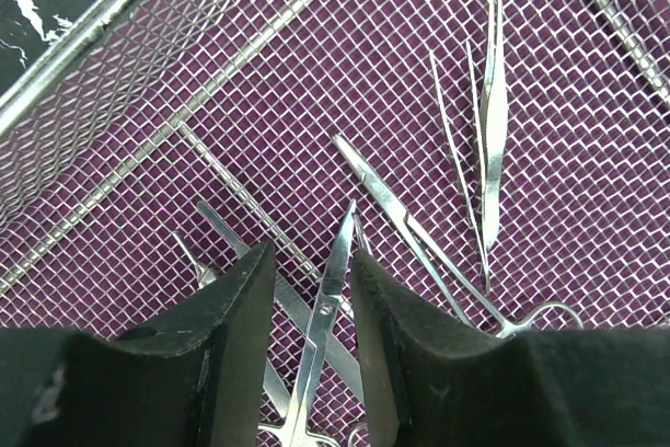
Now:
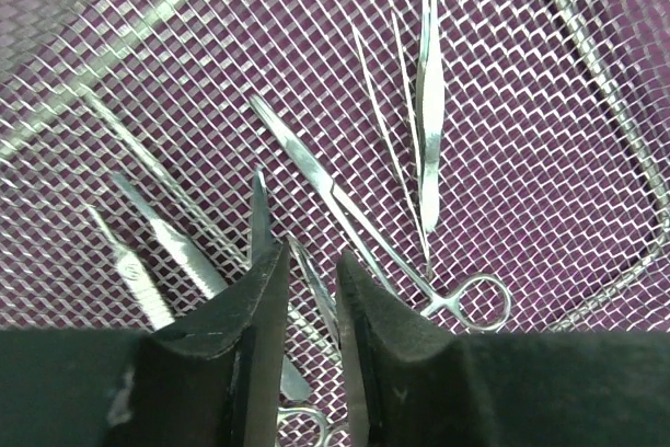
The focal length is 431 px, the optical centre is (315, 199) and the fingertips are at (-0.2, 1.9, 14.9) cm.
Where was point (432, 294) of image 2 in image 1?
[503, 320]
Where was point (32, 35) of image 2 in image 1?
[138, 80]
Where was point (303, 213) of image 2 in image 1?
[375, 230]
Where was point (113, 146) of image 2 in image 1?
[204, 173]
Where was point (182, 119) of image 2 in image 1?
[266, 149]
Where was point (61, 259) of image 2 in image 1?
[159, 276]
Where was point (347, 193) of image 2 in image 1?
[415, 212]
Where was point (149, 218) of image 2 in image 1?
[230, 239]
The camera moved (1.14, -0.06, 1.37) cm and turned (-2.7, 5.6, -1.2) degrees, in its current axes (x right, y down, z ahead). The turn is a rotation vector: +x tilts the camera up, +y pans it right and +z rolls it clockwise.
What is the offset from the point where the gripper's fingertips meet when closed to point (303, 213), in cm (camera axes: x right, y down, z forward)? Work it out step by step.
Match in image 1: (375, 230)
Lens distortion: small
With the camera's turn undone = (375, 230) rotated by (2.7, -5.6, 1.2) degrees = (332, 210)
Disparity in x = 332 - 303 = 29 px
Pixels from centre = 332 - 315 = 17 px
Depth = (focal length · move right - pixels from centre · move ahead) / disparity = (431 · 1.14 - 17 · 1.37) / 29 = (491.34 - 23.29) / 29 = 468.05 / 29 = 16.1 cm
Right of the camera = (x - centre x) · depth / focal length = (303 - 315) · 16.1 / 431 = -0.4 cm
Down from the camera = (y - centre y) · depth / focal length = (213 - 199) · 16.1 / 431 = 0.5 cm
From the fingertips = (right, down, depth) - fingertips = (-0.4, 0.5, 16.1) - (-0.2, 1.9, 14.9) = (-0.2, -1.4, 1.2) cm
Would closing now pinch that exact spot? no
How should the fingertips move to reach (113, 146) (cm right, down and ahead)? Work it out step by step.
Match in image 1: (204, 173)
Lens distortion: small
With the camera's turn undone = (204, 173) rotated by (2.7, -5.6, 1.2) degrees = (158, 149)
Disparity in x = 158 - 113 = 45 px
Pixels from centre = 158 - 315 = -157 px
Depth = (focal length · move right - pixels from centre · move ahead) / disparity = (431 · 1.14 - (-157) · 1.37) / 45 = (491.34 - (-215.09)) / 45 = 706.43 / 45 = 15.7 cm
Right of the camera = (x - centre x) · depth / focal length = (113 - 315) · 15.7 / 431 = -7.4 cm
Down from the camera = (y - centre y) · depth / focal length = (146 - 199) · 15.7 / 431 = -1.9 cm
From the fingertips = (right, down, depth) - fingertips = (-7.4, -1.9, 15.7) - (-0.2, 1.9, 14.9) = (-7.2, -3.8, 0.8) cm
Would closing now pinch that exact spot? no
